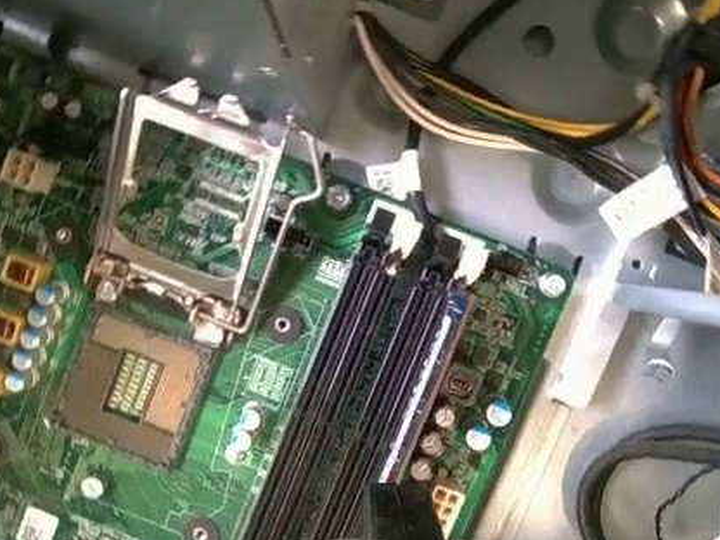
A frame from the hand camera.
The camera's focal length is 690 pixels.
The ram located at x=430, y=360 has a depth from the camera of 20.3 centimeters.
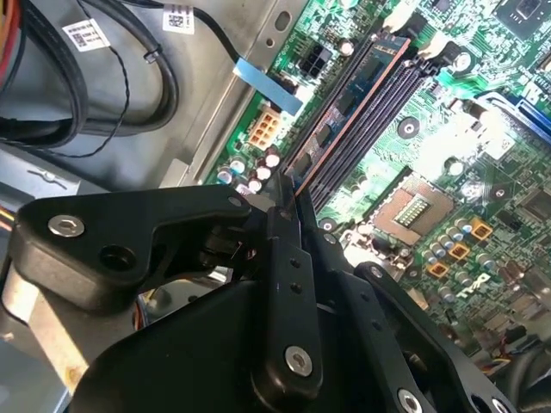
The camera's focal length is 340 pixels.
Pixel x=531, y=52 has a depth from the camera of 16.4 centimeters.
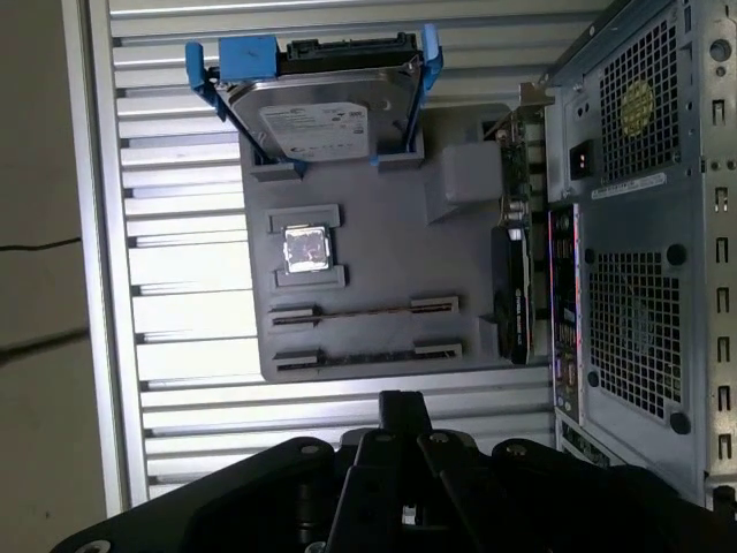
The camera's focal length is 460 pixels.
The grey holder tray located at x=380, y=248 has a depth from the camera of 35.8 centimeters.
